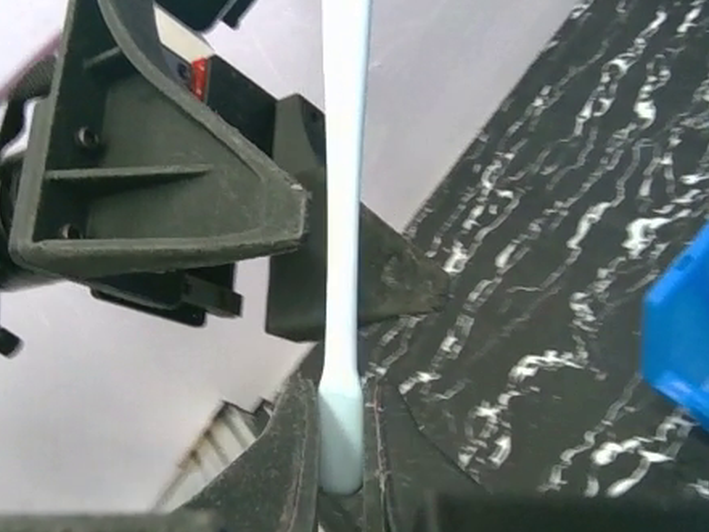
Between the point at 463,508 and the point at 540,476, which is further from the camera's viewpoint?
the point at 540,476

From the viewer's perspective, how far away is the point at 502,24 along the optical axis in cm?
81.9

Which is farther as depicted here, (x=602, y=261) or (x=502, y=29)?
(x=502, y=29)

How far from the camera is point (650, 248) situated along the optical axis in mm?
579

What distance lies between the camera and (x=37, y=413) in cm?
71.1

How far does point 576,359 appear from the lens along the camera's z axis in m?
0.569

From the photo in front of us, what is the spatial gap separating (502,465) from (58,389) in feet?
1.490

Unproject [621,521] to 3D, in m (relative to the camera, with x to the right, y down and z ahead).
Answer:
(0.013, 0.012, 0.033)

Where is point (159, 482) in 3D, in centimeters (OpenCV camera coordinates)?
(-23.2, 25.9, 82.0)

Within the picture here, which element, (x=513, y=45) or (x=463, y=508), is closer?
(x=463, y=508)

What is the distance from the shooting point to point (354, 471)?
0.124 m

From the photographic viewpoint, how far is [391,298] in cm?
23.0

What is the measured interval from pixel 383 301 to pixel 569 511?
19.8 cm

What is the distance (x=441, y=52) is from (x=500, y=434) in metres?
0.439

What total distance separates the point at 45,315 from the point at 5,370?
0.067 m

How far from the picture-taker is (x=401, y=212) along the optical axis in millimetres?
836

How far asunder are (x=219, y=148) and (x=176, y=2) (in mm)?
119

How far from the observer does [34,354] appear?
0.688 m

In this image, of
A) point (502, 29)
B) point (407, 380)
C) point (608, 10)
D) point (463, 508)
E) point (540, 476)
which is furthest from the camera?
point (502, 29)

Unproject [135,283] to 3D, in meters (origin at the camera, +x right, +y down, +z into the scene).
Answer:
(-0.068, 0.006, 0.218)

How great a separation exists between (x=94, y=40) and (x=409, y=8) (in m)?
0.598

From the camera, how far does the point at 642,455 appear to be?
0.495 meters

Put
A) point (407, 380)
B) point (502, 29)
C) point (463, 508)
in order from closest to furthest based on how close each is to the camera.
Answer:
1. point (463, 508)
2. point (407, 380)
3. point (502, 29)
